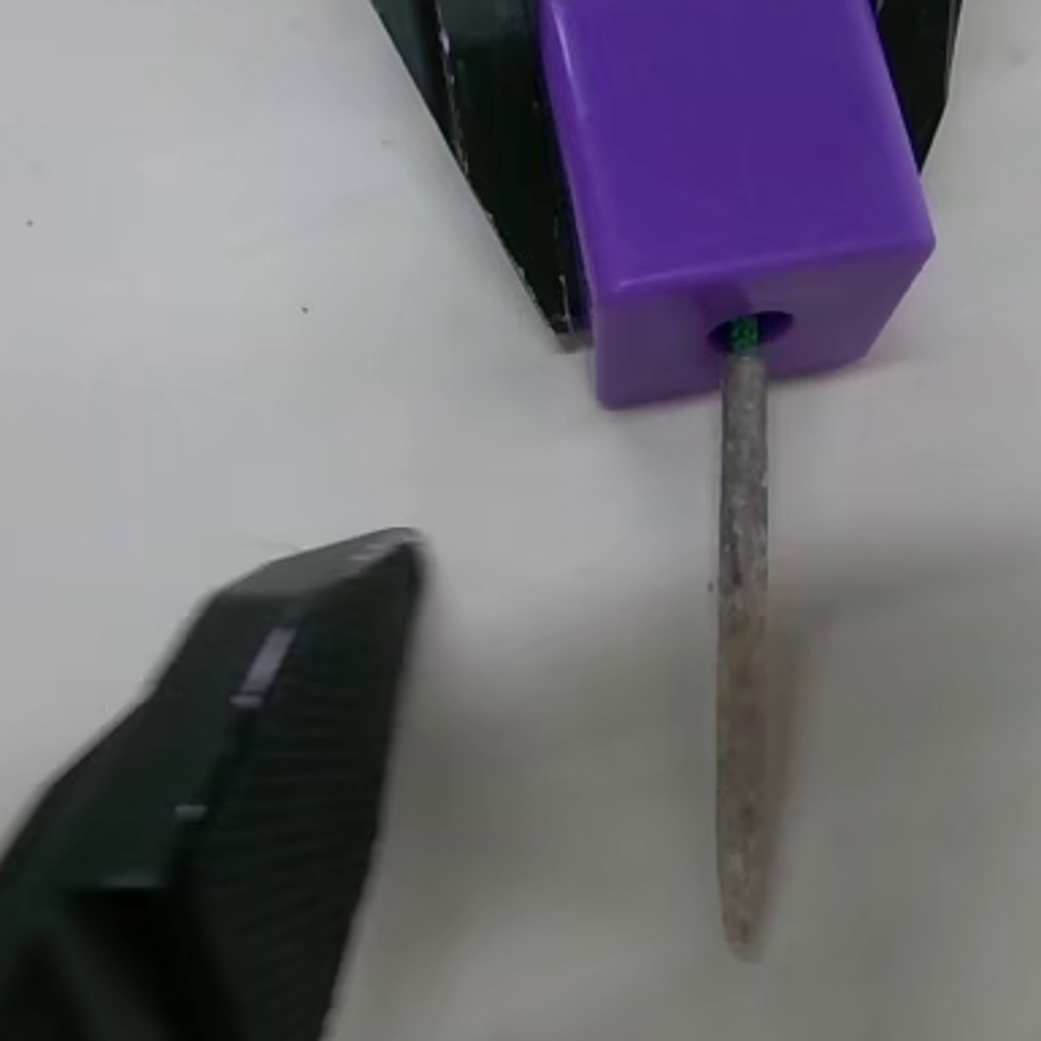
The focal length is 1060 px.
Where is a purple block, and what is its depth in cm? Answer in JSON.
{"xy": [744, 182], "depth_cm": 8.5}
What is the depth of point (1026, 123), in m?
0.113
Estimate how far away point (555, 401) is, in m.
0.105
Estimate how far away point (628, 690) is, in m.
0.097
